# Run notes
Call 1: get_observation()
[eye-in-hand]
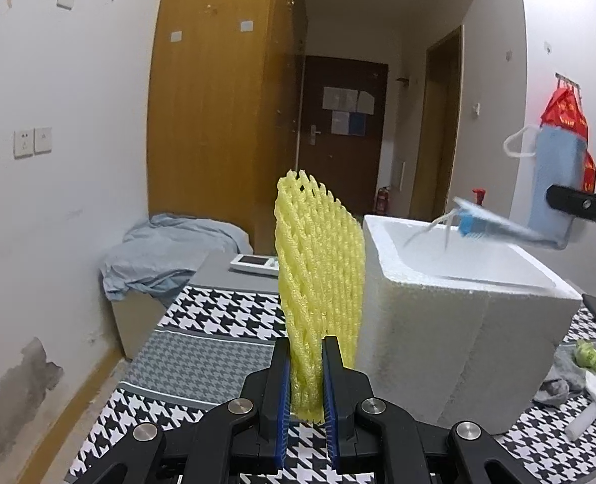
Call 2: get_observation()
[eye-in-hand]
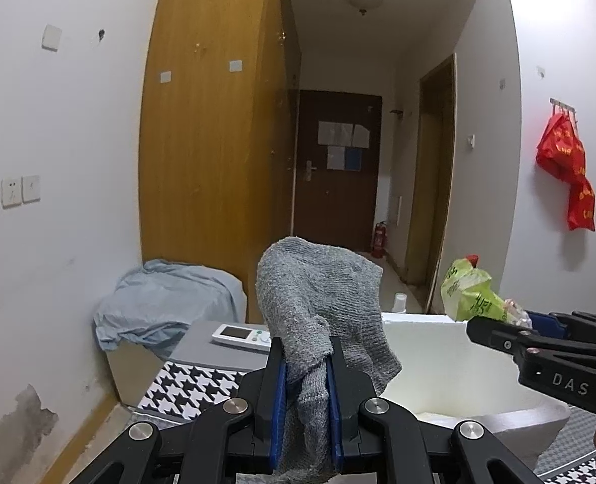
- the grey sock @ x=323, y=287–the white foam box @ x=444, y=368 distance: 251 mm
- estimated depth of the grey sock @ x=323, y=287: 136 mm
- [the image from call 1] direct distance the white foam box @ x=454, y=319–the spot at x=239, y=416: 163 mm
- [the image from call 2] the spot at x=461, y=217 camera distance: 1831 mm
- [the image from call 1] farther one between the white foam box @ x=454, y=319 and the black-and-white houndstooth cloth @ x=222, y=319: the black-and-white houndstooth cloth
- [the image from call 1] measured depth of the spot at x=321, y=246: 133 mm
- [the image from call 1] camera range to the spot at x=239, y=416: 68 mm
